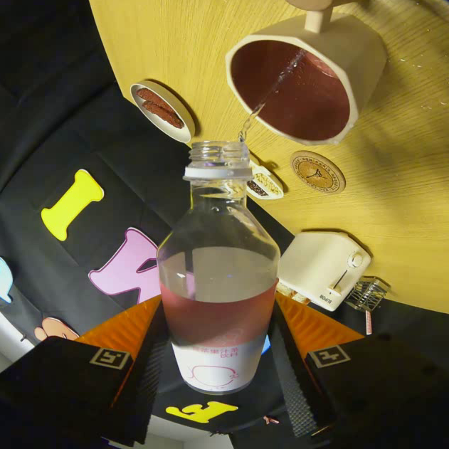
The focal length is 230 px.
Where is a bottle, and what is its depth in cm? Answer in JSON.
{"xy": [217, 257], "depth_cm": 9.7}
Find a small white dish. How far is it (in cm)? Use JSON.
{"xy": [166, 97], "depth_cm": 42.9}
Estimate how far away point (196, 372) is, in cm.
10.9
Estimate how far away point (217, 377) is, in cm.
10.7
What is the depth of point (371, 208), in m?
0.335
